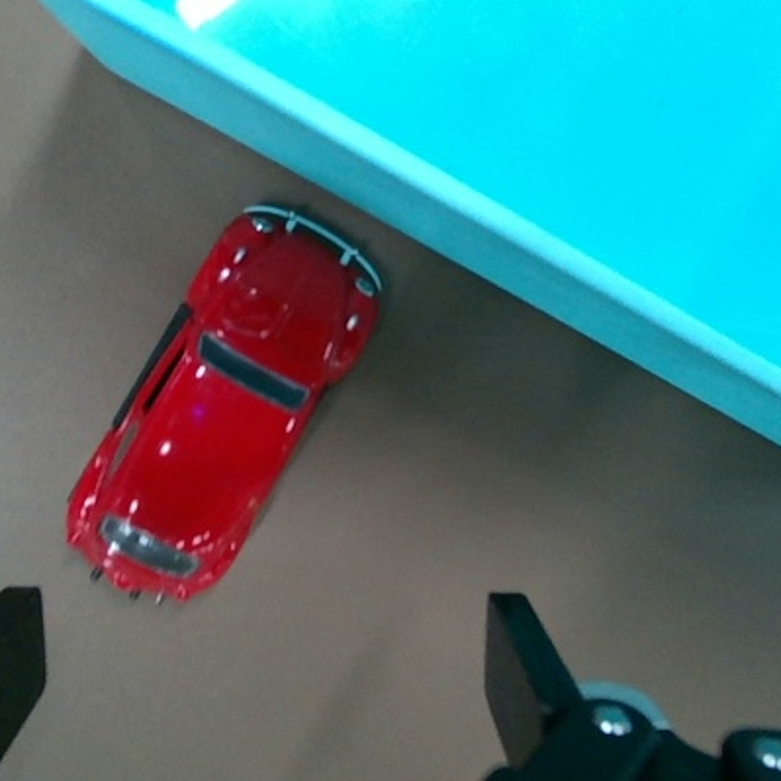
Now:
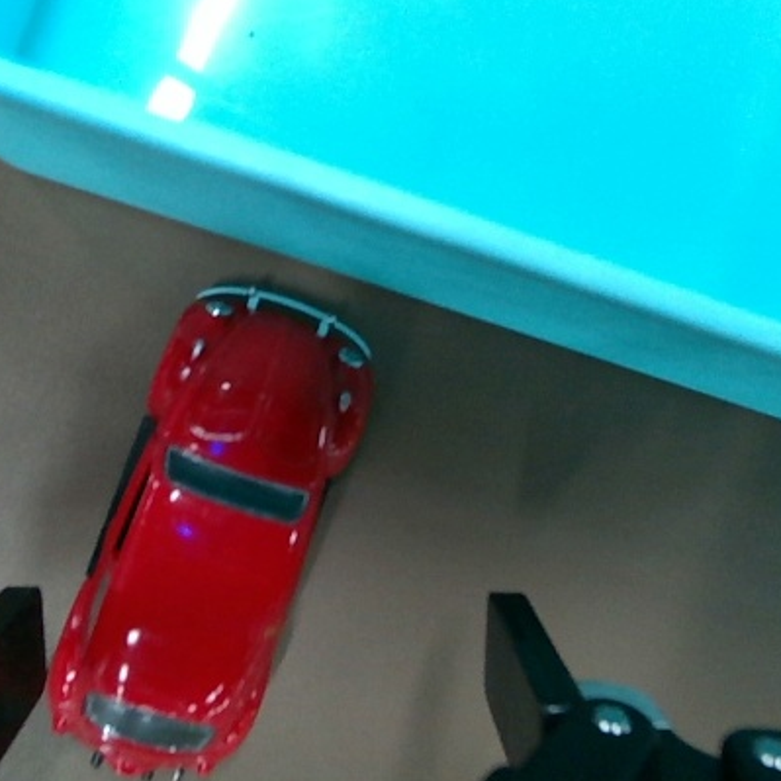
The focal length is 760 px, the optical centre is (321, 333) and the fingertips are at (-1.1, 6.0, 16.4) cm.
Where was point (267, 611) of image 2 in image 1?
[256, 481]
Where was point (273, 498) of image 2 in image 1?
[280, 389]
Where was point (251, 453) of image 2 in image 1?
[268, 350]
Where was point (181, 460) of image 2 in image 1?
[211, 344]
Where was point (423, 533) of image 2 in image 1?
[396, 446]
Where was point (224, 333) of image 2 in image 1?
[263, 247]
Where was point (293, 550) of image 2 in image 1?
[288, 434]
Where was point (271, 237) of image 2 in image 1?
[317, 174]
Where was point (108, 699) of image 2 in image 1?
[120, 522]
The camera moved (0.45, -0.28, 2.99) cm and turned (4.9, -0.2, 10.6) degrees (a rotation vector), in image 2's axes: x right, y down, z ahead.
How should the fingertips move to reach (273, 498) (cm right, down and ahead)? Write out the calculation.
In image 1: (280, 389)
Lens distortion: small
Corrected for the turn = (280, 389) rotated by (-4.9, 0.2, -10.6) degrees = (299, 461)
Shift in y = 461 - 498 = -37 px
Pixels from centre = 461 - 333 = 128 px
Depth = (focal length × move down - pixels from centre × move ahead) / shift = (760 × (-0.28) - 128 × 2.99) / (-37) = (-212.8 - 382.72) / (-37) = -595.52 / (-37) = 16.1 cm
Right of the camera = (x - centre x) × depth / focal length = (273 - 321) × 16.1 / 760 = -1.0 cm
Down from the camera = (y - centre y) × depth / focal length = (498 - 333) × 16.1 / 760 = 3.5 cm
From the fingertips = (right, down, depth) - fingertips = (-1.0, 3.5, 16.1) - (-1.1, 6.0, 16.4) = (0.1, -2.5, -0.3) cm
Between the fingers? no
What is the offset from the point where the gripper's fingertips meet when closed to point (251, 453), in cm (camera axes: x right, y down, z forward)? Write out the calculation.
In image 1: (268, 350)
Lens distortion: small
Corrected for the turn = (268, 350) rotated by (-4.9, 0.2, -10.6) degrees = (280, 424)
Shift in x = 280 - 251 = 29 px
Pixels from centre = 280 - 321 = -41 px
Depth = (focal length × move right - pixels from centre × move ahead) / shift = (760 × 0.45 - (-41) × 2.99) / 29 = (342 - (-122.59)) / 29 = 464.59 / 29 = 16.0 cm
Right of the camera = (x - centre x) × depth / focal length = (251 - 321) × 16.0 / 760 = -1.5 cm
Down from the camera = (y - centre y) × depth / focal length = (453 - 333) × 16.0 / 760 = 2.5 cm
From the fingertips = (right, down, depth) - fingertips = (-1.5, 2.5, 16.0) - (-1.1, 6.0, 16.4) = (-0.4, -3.5, -0.4) cm
Between the fingers? no
